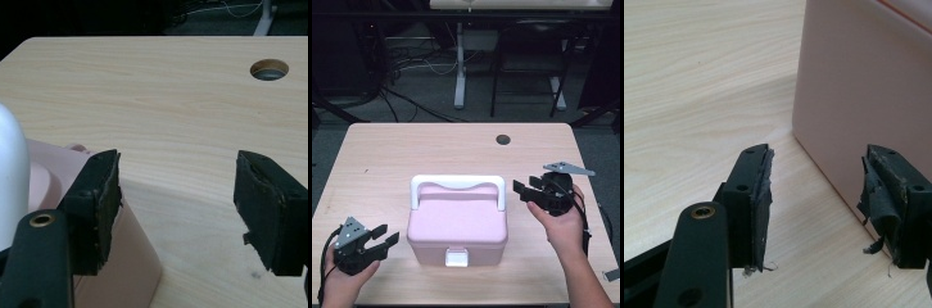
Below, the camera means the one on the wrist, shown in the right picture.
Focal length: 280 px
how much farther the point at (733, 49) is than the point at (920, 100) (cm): 20.5
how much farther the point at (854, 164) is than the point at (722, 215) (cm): 9.8
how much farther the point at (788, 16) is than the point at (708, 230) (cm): 31.9
